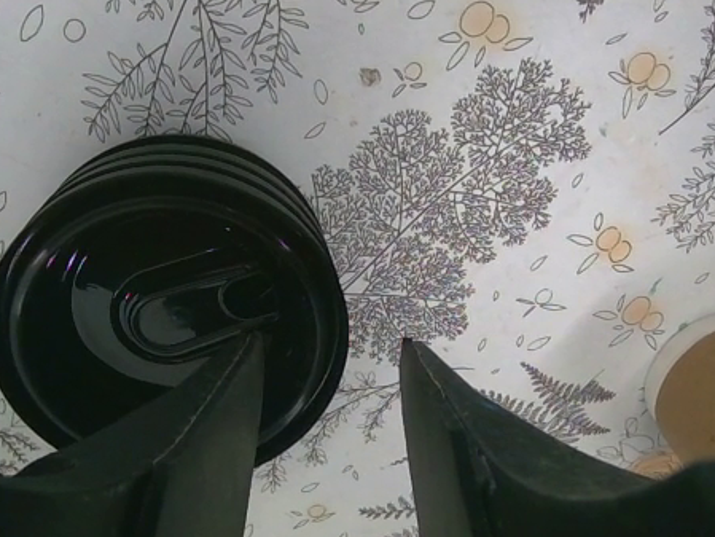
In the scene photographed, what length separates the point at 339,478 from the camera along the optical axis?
262mm

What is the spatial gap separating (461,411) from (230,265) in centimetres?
8.7

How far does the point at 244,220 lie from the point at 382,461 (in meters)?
0.15

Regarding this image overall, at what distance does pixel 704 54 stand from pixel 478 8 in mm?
81

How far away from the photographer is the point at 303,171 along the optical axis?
0.20 metres

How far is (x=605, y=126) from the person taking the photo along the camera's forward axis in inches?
8.49

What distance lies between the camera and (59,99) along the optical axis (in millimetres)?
181

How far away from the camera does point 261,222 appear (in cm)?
14.6

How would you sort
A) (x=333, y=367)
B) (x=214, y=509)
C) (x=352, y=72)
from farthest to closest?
1. (x=352, y=72)
2. (x=333, y=367)
3. (x=214, y=509)

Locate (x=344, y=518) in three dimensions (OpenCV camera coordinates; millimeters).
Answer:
(-6, 110, 272)

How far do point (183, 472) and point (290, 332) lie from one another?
0.305ft

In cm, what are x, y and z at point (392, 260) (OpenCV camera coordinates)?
(1.2, -0.3, 22.3)

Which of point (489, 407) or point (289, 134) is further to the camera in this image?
point (289, 134)

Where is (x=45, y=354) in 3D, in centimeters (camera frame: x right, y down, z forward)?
(-7.9, 2.2, 15.5)

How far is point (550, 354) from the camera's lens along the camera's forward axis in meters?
0.25

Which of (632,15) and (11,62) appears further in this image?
(632,15)

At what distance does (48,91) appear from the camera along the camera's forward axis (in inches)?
7.09

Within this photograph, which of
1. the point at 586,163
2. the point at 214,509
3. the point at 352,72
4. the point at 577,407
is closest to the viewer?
the point at 214,509

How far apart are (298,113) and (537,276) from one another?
108 millimetres

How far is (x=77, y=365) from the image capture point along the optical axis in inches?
6.44

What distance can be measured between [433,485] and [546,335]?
16.3cm

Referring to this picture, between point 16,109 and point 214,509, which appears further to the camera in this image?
point 16,109

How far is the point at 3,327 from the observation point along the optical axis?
14.6 cm
